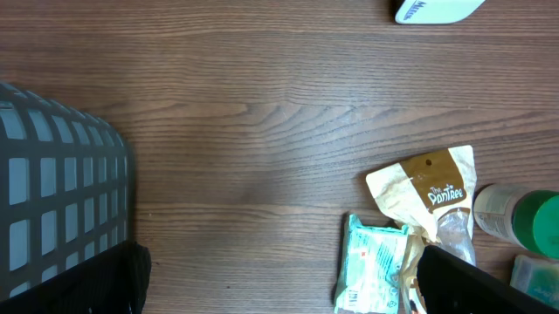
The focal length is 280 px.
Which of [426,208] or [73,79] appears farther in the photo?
[73,79]

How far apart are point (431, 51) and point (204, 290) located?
0.411m

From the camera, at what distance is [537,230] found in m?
0.274

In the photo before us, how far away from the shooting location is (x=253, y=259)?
350 millimetres

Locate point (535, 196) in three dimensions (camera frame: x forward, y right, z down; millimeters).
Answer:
(287, 261, 40)

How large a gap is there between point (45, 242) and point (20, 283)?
0.083 feet

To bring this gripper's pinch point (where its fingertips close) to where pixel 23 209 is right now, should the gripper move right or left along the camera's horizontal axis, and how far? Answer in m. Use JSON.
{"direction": "left", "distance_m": 0.144}

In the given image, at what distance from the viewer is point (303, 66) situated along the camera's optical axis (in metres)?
0.346

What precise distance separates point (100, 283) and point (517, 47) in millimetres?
477

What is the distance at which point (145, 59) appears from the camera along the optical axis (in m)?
0.339

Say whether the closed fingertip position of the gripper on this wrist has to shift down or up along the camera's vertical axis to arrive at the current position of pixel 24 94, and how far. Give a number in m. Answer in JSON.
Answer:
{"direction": "up", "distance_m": 0.075}

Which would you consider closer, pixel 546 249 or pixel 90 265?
pixel 90 265

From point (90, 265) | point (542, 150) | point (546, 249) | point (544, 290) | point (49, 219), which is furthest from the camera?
point (542, 150)

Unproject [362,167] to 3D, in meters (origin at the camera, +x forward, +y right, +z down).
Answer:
(0.351, 0.101, 0.012)

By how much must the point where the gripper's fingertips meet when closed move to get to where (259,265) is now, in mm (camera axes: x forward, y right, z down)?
(255, -25, 100)

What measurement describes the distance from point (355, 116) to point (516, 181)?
22.5 cm

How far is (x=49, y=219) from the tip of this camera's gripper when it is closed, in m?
0.169

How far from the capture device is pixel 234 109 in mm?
344

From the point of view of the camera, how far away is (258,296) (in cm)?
35.2

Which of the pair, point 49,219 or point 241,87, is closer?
point 49,219

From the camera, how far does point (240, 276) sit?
350 millimetres

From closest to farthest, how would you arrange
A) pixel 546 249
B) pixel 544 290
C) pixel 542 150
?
pixel 546 249, pixel 544 290, pixel 542 150

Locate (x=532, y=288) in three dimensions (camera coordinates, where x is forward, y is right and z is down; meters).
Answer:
(0.333, 0.298, 0.155)

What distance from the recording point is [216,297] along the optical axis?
0.350 meters

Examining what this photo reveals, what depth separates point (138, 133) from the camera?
0.341 m

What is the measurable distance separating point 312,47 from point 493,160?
27.0cm

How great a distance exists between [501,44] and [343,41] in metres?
0.201
